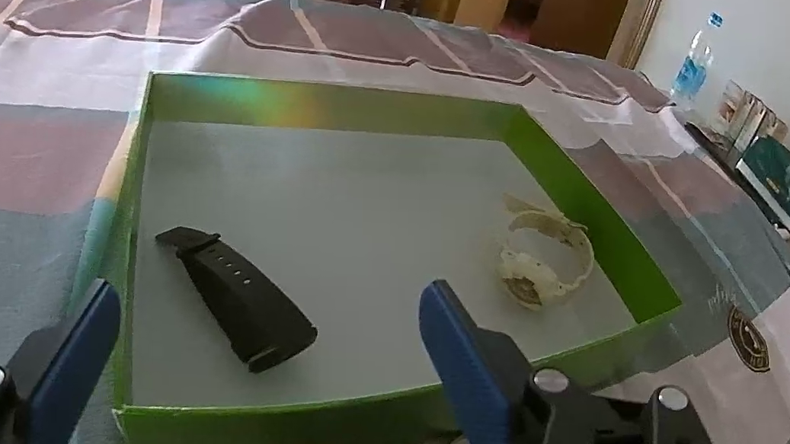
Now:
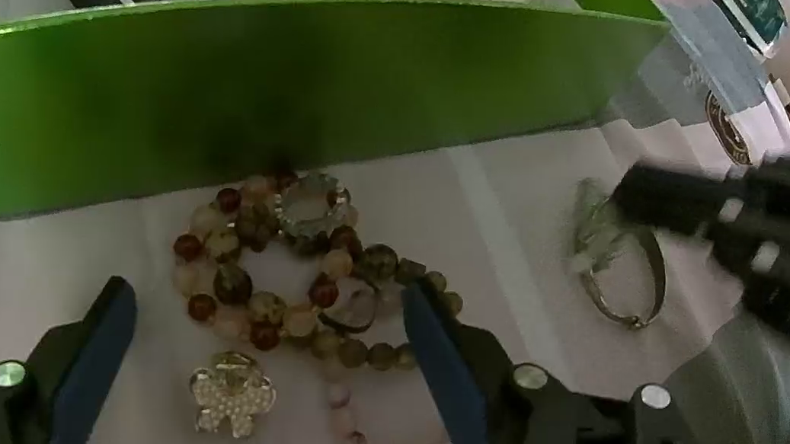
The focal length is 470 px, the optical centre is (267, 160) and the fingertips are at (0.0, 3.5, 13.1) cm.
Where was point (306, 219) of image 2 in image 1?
out of view
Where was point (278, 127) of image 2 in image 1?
[359, 435]
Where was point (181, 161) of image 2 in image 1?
out of view
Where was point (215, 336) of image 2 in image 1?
out of view
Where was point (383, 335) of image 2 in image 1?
out of view
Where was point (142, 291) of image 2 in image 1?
out of view
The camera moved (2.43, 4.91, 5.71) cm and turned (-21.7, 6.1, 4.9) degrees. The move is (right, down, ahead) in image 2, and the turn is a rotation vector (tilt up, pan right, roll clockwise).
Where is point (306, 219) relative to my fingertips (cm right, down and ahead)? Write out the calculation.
Match in image 1: out of view, so can't triangulate
Estimated depth ~ 13.8 cm
Right of the camera = (x - centre x) * depth / focal length = (306 - 267) * 13.8 / 470 = 1.1 cm
Down from the camera = (y - centre y) * depth / focal length = (219 - 160) * 13.8 / 470 = 1.7 cm
Offset = (right, down, depth) - fingertips = (1.1, 1.7, 13.8) - (0.0, 3.5, 13.1) = (1.1, -1.8, 0.7) cm
Would closing now pinch that exact spot? maybe
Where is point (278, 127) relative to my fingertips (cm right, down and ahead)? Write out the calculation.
Match in image 1: (359, 435)
Lens distortion: too large to triangulate
Estimated depth ~ 13.1 cm
Right of the camera = (x - centre x) * depth / focal length = (278 - 267) * 13.1 / 470 = 0.3 cm
Down from the camera = (y - centre y) * depth / focal length = (127 - 160) * 13.1 / 470 = -0.9 cm
Offset = (right, down, depth) - fingertips = (0.3, -0.9, 13.1) - (0.0, 3.5, 13.1) = (0.3, -4.4, 0.0) cm
Would closing now pinch that exact spot? no
